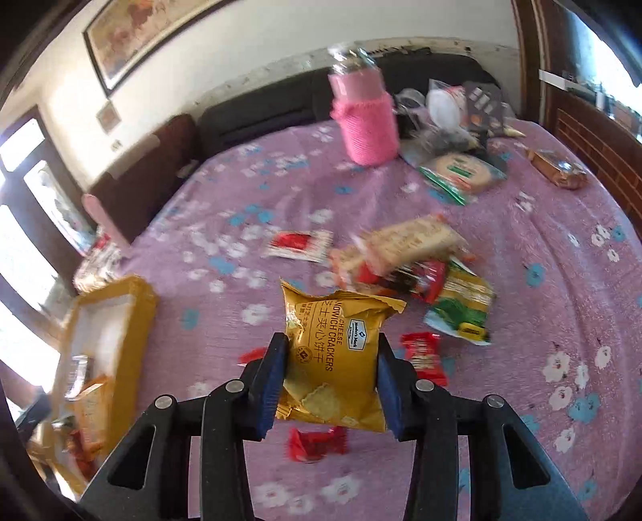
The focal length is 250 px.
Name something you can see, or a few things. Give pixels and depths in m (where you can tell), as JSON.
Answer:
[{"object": "tray", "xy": [100, 317]}, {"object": "long cracker pack", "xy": [409, 241], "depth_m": 0.171}, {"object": "green packet", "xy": [462, 305], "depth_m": 0.151}, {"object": "yellow cheese sandwich cracker bag", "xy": [335, 353], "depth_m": 0.097}, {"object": "red-white sachet", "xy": [299, 245], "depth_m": 0.245}, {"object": "purple flowered cloth", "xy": [241, 192], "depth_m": 0.383}]

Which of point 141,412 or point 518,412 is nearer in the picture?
point 518,412

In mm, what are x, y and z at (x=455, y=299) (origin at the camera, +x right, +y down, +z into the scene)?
(88, 17, 153)

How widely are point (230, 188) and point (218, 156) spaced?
9.82 inches

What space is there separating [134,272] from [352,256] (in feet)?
1.18

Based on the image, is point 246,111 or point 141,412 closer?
point 141,412

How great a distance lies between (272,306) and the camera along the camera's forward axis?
0.716 feet

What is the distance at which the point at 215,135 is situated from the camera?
1239 millimetres

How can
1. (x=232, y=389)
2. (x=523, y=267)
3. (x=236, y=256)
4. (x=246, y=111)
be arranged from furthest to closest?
1. (x=246, y=111)
2. (x=236, y=256)
3. (x=523, y=267)
4. (x=232, y=389)

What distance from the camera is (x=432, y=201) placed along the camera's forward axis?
0.24m

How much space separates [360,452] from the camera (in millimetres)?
129

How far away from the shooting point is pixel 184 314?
242 mm

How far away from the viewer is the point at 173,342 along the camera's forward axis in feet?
0.73

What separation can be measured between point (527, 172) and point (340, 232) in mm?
281

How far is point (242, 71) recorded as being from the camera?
1097 mm

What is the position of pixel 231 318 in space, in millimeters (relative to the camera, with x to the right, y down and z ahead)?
(-92, 41, 222)

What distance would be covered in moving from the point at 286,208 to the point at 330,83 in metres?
1.17

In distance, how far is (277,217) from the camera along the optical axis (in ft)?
0.94
